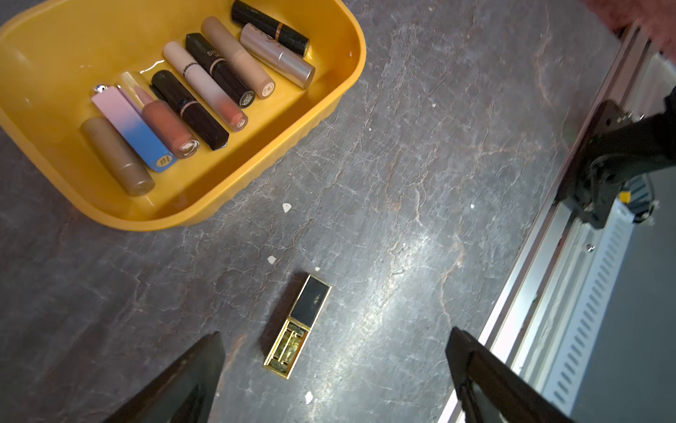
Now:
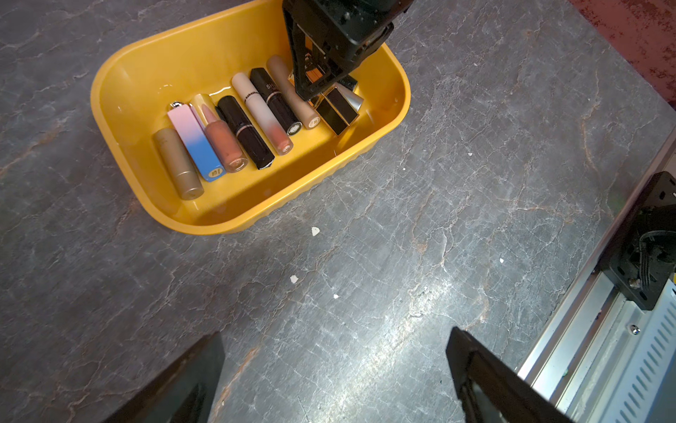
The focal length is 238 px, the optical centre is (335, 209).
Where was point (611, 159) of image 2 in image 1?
[563, 93]
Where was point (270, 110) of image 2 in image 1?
[215, 81]
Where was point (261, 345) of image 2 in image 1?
[248, 331]
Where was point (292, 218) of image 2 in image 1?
[259, 198]
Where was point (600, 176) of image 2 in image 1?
[555, 111]
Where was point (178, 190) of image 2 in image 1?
[124, 186]
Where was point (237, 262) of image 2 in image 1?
[208, 253]
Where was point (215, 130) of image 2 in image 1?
[154, 113]
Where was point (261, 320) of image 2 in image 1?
[243, 307]
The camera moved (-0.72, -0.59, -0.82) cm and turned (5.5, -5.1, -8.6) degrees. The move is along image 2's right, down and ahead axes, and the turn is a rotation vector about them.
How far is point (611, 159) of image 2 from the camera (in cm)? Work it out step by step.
Same point in image 1: (563, 93)
Lens distortion: small, but non-square pixels can throw off triangulation
Depth: about 34.7 cm
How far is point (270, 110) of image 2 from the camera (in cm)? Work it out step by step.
Same point in image 1: (215, 81)
Lens distortion: small, but non-square pixels can throw off triangulation
Depth: about 25.1 cm
